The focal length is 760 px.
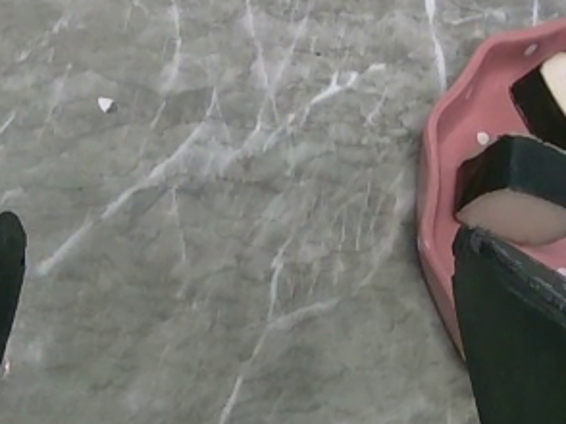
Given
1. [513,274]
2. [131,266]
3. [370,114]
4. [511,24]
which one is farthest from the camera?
[511,24]

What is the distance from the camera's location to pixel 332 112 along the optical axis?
0.31 meters

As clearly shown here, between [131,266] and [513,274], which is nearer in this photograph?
[513,274]

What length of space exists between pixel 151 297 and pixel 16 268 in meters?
0.12

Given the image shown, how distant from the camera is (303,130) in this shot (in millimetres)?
305

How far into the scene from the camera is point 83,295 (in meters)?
0.26

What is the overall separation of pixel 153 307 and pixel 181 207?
38mm

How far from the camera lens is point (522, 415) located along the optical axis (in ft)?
0.37

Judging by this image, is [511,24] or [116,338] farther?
[511,24]

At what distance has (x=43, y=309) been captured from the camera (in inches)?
9.88

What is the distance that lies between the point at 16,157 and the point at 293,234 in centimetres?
10.6

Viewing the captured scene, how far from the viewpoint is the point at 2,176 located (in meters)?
0.26

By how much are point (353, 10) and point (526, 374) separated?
247mm

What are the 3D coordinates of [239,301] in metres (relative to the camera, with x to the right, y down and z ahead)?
(-0.016, 0.032, 0.277)

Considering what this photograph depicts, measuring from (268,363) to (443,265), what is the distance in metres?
0.08

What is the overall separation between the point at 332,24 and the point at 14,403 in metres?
0.20

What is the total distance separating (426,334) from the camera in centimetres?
30.1

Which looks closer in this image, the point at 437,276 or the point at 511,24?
the point at 437,276

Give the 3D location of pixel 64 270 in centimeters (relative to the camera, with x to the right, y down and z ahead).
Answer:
(-7.4, 2.0, 25.7)

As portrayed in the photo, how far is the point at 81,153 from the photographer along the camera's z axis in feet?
0.88

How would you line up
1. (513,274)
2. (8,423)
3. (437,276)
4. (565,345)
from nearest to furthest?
(565,345)
(513,274)
(8,423)
(437,276)

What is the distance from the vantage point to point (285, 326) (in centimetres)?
28.0

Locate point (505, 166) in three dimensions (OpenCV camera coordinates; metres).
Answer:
(0.081, -0.017, 0.277)
